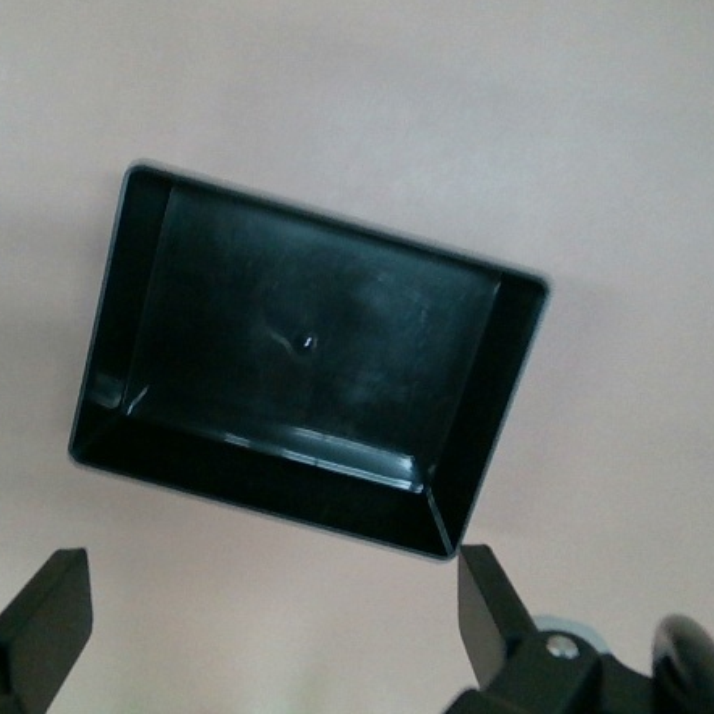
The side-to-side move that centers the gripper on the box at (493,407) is 6.2in to the right.
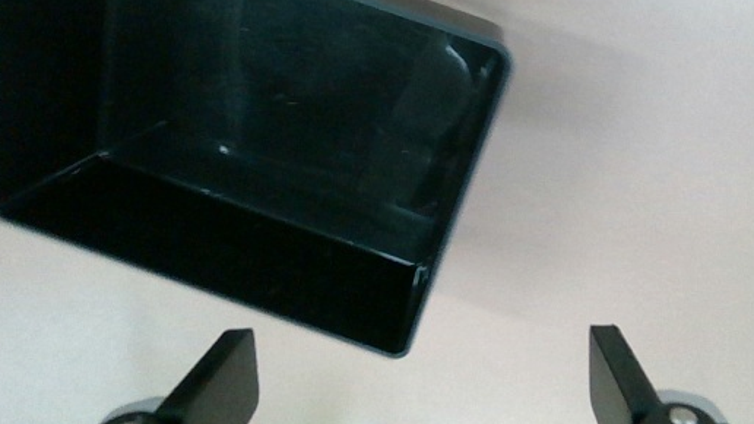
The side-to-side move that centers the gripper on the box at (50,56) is 11.3in to the left.
